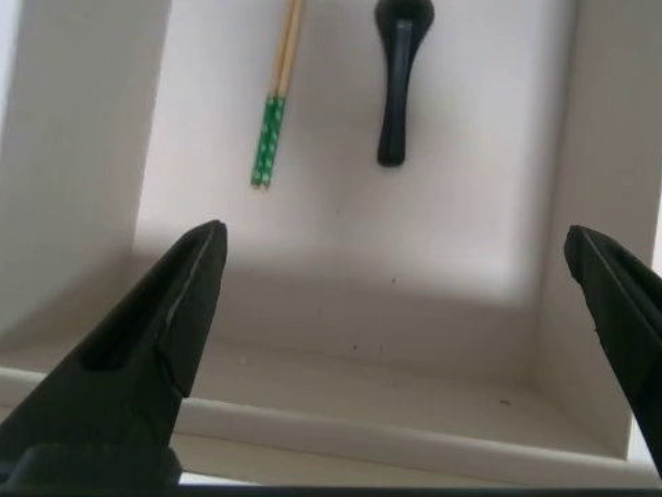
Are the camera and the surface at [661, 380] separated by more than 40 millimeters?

yes

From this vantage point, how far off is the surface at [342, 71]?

37.4 centimeters

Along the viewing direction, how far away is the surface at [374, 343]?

35.7 centimeters

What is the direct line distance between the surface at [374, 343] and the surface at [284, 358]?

7.3 centimeters

